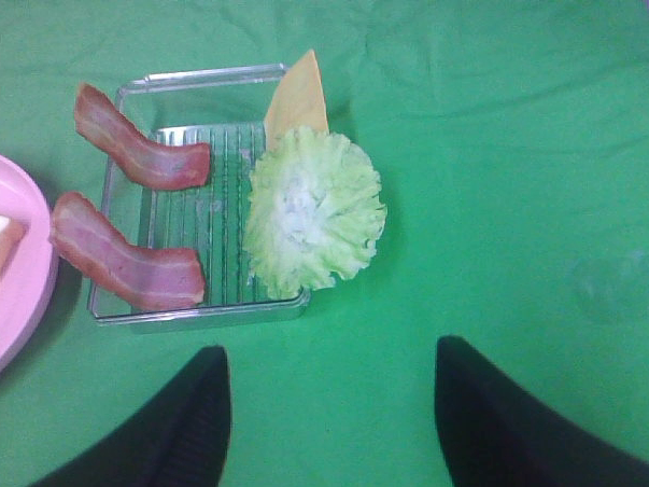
[request] At what distance from the camera does the bacon strip @ [157, 166] appear?
(A) 31.7 inches
(B) 16.2 inches
(C) 61.7 inches
[reply] (B)
[request] Quick one: fingertip distance to the plate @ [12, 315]?
(A) 6.7 inches
(B) 12.7 inches
[reply] (B)
[request] By how much should the gripper move forward to bring its tips level with the lettuce?
(A) 8.6 inches
(B) 14.2 inches
[reply] (A)
[request] Is the target, the bacon strip @ [157, 166], left or right of where the fingers are?
(A) left
(B) right
[reply] (A)
